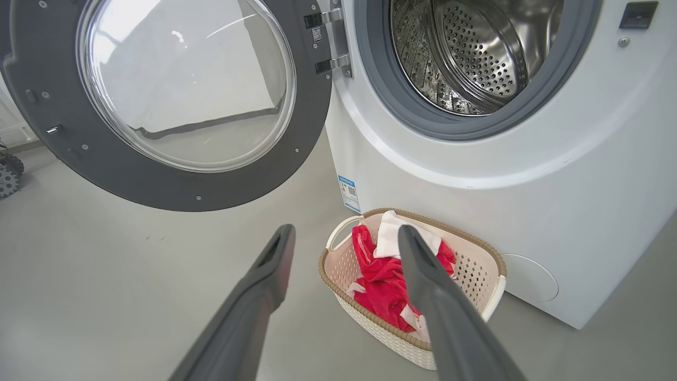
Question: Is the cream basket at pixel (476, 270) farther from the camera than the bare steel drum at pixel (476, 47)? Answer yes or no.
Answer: No

